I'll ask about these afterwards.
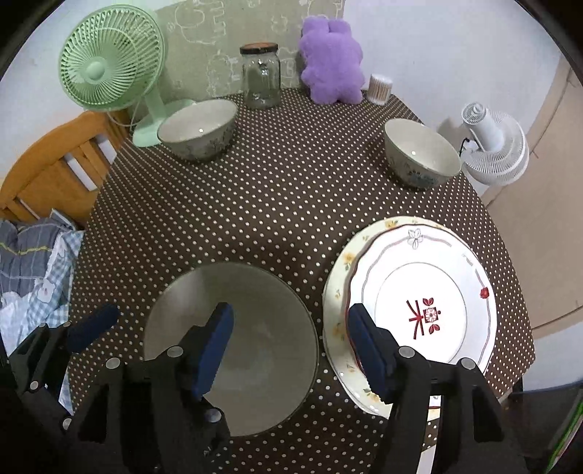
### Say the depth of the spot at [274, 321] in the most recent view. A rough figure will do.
around 0.15 meters

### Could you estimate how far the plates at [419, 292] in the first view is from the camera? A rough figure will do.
around 0.19 meters

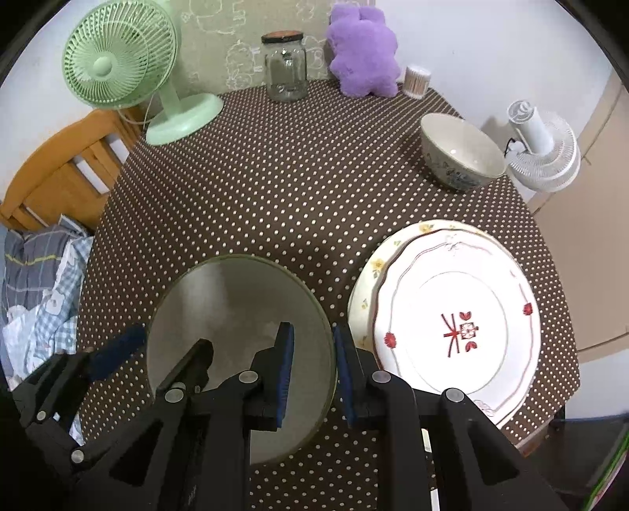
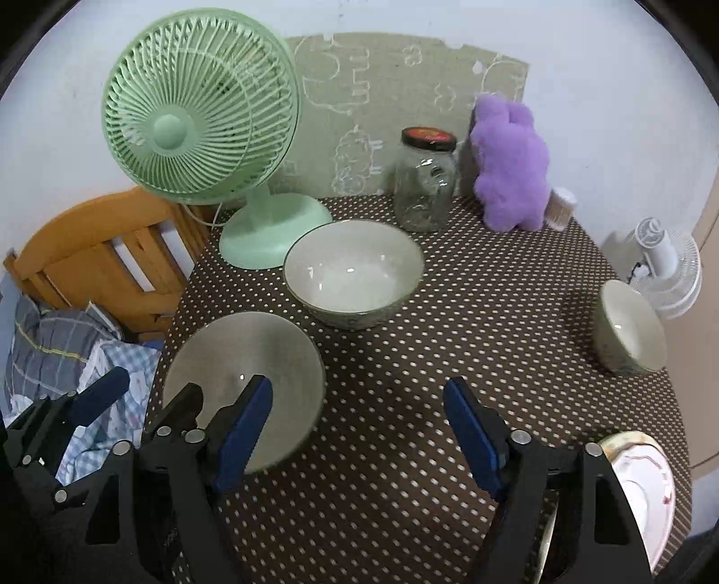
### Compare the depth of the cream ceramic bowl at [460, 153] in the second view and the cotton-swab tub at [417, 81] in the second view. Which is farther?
the cotton-swab tub

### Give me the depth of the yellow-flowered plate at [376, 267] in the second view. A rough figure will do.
around 0.19 meters

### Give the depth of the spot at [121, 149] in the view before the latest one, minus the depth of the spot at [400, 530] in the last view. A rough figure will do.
0.28 meters

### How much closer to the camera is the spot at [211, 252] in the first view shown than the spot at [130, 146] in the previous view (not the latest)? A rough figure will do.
0.18 meters

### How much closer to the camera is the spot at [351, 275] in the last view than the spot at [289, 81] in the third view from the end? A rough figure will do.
0.15 meters

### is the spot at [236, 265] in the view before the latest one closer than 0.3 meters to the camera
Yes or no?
yes

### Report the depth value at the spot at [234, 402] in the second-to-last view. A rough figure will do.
around 0.06 meters

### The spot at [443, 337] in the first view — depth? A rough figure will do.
around 0.17 meters

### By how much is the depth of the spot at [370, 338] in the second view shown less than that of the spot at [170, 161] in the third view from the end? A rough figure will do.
0.16 meters

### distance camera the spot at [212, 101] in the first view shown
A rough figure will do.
around 0.29 meters

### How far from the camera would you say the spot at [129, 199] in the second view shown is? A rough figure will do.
around 0.29 meters

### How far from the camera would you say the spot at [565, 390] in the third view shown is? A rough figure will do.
around 0.22 meters

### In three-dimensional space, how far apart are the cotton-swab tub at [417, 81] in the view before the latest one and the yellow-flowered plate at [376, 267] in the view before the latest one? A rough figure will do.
around 0.45 meters

